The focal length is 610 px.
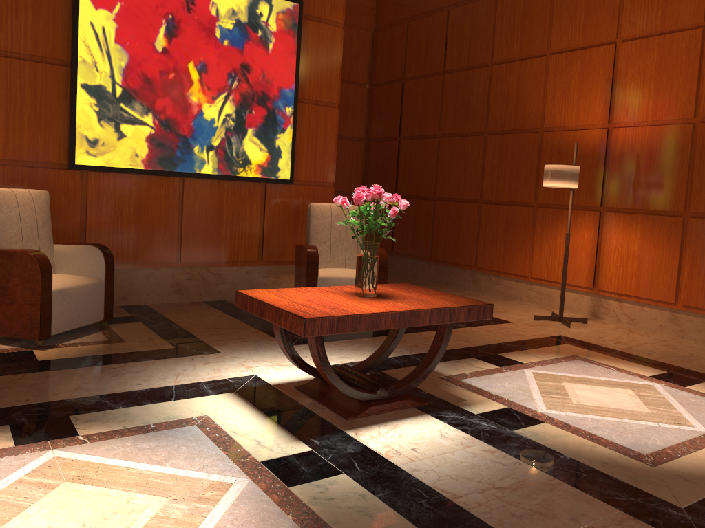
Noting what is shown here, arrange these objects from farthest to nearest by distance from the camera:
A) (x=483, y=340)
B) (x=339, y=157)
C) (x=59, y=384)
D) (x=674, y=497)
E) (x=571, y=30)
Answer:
(x=339, y=157)
(x=571, y=30)
(x=483, y=340)
(x=59, y=384)
(x=674, y=497)

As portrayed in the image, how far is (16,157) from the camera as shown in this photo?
462cm

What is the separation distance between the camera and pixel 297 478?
2.28m

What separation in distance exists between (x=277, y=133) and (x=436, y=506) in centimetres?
423

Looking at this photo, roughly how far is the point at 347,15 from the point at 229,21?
3708 millimetres

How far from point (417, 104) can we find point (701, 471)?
20.5ft

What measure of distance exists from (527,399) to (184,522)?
2078 mm

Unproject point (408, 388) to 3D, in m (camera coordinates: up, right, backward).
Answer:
(-0.77, 0.29, -3.16)

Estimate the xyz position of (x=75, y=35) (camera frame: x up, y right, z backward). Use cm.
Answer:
(158, -214, -470)

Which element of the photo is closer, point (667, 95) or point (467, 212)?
point (667, 95)

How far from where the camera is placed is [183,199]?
5380 millimetres

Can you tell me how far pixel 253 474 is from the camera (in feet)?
7.54

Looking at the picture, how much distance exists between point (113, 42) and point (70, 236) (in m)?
1.59

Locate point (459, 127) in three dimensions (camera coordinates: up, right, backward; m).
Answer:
(1.38, 1.32, -7.50)

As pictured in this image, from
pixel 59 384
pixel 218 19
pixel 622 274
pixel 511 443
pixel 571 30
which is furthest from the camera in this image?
pixel 571 30

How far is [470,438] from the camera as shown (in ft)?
9.10

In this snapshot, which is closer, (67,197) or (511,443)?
(511,443)

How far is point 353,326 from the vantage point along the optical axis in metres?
2.74

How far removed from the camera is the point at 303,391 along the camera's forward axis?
10.7ft

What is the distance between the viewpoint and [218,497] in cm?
211

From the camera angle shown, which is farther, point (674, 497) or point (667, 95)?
point (667, 95)

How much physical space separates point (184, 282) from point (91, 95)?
175 centimetres

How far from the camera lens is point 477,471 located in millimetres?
2440
